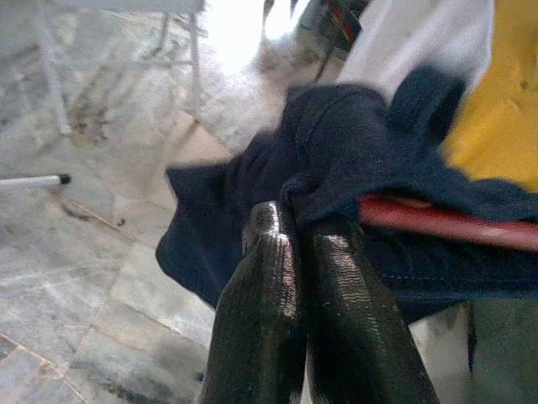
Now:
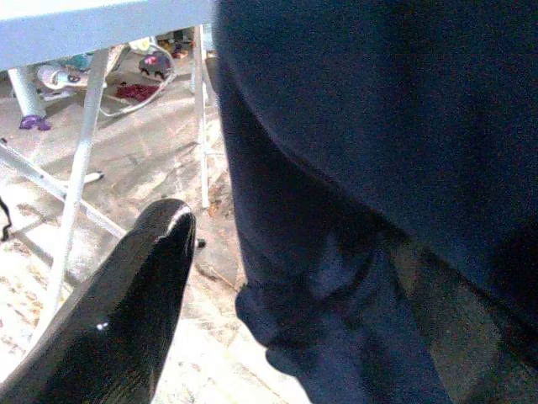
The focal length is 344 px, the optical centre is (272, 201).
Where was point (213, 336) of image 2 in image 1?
[90, 281]
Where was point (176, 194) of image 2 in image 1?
[22, 118]
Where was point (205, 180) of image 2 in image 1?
[59, 98]
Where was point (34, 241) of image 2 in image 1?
out of view
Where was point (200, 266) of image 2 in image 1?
[67, 205]
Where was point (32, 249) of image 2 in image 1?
out of view
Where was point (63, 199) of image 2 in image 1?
out of view
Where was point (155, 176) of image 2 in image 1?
out of view
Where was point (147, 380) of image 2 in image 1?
on the gripper
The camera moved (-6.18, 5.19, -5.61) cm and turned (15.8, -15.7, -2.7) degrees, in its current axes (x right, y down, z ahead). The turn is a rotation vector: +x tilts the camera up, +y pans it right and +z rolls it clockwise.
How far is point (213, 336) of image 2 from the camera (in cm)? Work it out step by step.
Match in image 1: (90, 281)
Lens distortion: small
With the camera's turn undone = (90, 281) rotated by (-15.8, 15.7, 2.7) degrees = (181, 369)
Shift in y = 369 - 336 = 33 px
Pixels from centre = 369 - 201 = 168 px
Depth = (focal length × move down - pixels from centre × move ahead) / shift = (344 × 5.19 - 168 × (-5.61)) / 33 = (1785.36 - (-942.48)) / 33 = 2727.84 / 33 = 82.7 cm
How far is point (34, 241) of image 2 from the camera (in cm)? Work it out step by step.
Match in image 1: out of view, so can't triangulate
Depth by eye ≈ 91.8 cm
